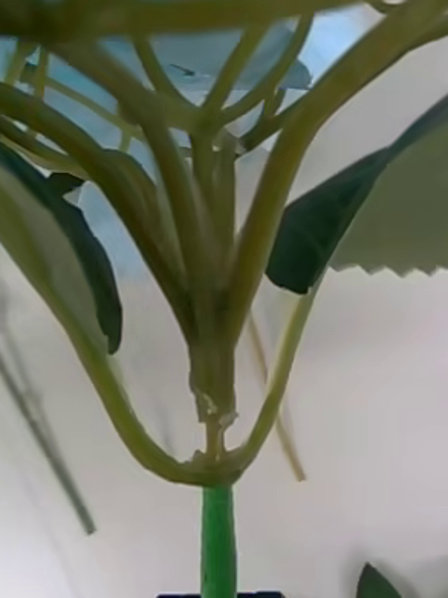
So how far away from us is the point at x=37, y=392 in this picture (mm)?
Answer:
Maybe 400 mm.
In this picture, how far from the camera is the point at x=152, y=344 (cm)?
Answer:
Somewhere near 35.3 cm.
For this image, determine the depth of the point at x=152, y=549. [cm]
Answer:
Its depth is about 40.6 cm.
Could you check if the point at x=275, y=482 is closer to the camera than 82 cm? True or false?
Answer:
true
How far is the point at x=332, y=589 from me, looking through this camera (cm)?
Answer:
That's 35.9 cm.
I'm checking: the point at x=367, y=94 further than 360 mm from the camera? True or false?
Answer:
false
